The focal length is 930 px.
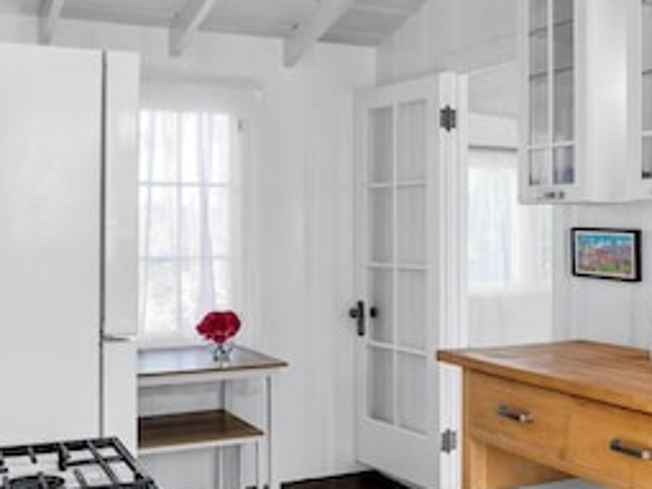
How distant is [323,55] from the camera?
4.95 metres

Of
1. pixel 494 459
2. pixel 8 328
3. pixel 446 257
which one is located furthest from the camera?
pixel 446 257

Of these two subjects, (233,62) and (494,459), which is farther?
(233,62)

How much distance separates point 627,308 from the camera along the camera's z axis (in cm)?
318

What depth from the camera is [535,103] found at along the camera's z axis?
319 cm

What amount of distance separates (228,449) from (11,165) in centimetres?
275

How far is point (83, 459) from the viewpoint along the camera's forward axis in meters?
1.87

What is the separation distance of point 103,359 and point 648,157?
1.65 m

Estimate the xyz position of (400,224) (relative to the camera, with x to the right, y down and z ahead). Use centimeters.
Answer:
(37, -10, 465)

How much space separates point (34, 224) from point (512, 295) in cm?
455

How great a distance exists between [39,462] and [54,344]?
31 centimetres

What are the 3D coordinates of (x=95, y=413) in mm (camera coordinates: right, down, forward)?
(-516, 381, 2139)

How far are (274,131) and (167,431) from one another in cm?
162

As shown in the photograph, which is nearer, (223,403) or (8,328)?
(8,328)

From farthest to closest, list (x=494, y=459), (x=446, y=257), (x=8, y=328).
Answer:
(x=446, y=257), (x=494, y=459), (x=8, y=328)

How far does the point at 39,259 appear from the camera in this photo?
211 cm

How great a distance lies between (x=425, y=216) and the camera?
442cm

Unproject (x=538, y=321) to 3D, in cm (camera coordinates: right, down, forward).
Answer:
(146, 53, 633)

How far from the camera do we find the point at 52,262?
212 centimetres

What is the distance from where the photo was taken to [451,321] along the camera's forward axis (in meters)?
4.33

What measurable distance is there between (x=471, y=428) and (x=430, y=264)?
4.76 feet

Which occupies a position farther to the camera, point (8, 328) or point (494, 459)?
point (494, 459)

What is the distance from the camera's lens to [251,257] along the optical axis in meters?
4.79
